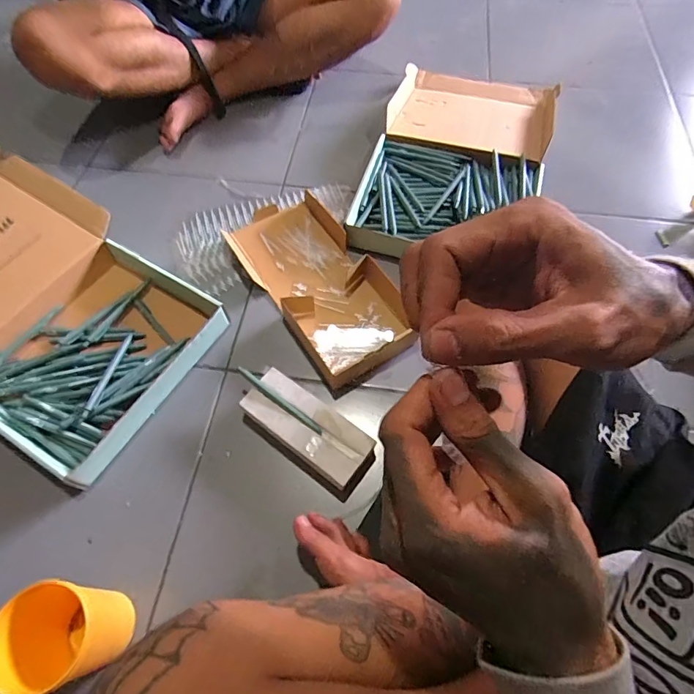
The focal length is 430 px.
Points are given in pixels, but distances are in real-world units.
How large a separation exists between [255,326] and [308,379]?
0.127 metres

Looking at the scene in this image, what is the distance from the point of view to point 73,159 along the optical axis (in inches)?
34.18

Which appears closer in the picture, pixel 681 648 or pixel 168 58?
pixel 681 648

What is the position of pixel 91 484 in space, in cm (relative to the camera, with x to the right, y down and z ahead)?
(-33.0, 17.9, 56.1)

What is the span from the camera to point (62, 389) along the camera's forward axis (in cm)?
60.8

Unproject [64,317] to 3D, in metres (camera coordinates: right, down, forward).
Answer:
(-0.443, -0.047, 0.680)

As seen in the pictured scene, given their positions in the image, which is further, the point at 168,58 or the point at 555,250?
the point at 168,58

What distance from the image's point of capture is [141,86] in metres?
0.775

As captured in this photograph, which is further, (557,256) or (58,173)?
(58,173)

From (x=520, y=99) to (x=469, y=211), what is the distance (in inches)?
15.18

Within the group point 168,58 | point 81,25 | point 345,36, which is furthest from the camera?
point 345,36

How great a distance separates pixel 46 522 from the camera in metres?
0.544

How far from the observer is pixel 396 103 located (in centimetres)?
89.0

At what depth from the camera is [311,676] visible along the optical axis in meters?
0.240

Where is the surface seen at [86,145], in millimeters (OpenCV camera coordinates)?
(-525, -406, 873)

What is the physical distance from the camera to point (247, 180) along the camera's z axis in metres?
0.851

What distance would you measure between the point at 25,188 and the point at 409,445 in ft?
2.691

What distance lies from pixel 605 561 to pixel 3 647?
530 mm

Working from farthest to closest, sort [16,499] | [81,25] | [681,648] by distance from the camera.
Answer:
[81,25] > [16,499] > [681,648]

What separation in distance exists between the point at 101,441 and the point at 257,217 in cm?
45.2

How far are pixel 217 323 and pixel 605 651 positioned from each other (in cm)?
58.1

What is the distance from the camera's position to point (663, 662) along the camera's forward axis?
277 mm

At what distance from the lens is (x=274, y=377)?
1.961 ft
